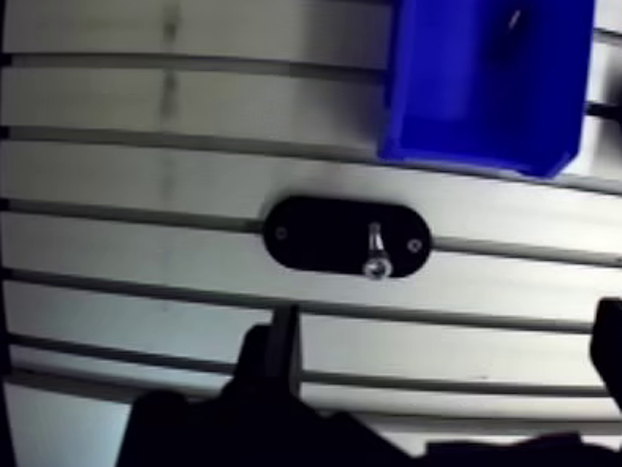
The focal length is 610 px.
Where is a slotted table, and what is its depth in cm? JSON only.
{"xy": [151, 103], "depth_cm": 36.1}
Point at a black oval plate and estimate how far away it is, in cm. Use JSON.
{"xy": [307, 236], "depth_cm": 37.2}
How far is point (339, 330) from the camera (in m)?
0.399
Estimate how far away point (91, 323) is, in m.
0.396
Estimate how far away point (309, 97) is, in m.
0.363
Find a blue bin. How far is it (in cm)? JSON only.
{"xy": [475, 127], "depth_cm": 36.3}
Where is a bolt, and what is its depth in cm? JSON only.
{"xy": [374, 250], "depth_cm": 34.2}
